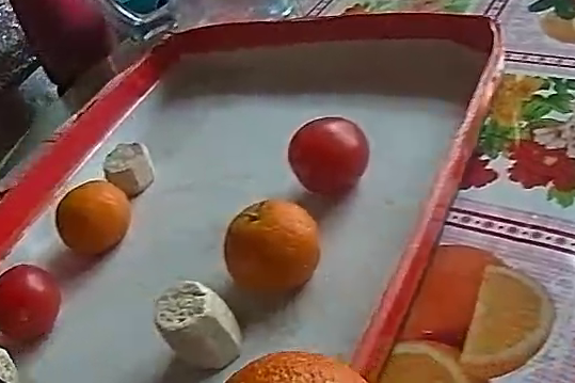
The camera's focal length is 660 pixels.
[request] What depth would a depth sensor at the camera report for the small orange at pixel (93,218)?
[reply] The camera is 27.7 cm from the small orange at pixel (93,218).
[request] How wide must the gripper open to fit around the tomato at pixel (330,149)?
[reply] I'd estimate 3.2 cm.
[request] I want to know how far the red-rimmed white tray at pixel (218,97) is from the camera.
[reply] It's about 35.9 cm away.
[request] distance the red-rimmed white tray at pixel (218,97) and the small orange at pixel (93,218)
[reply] My estimate is 12.1 cm.
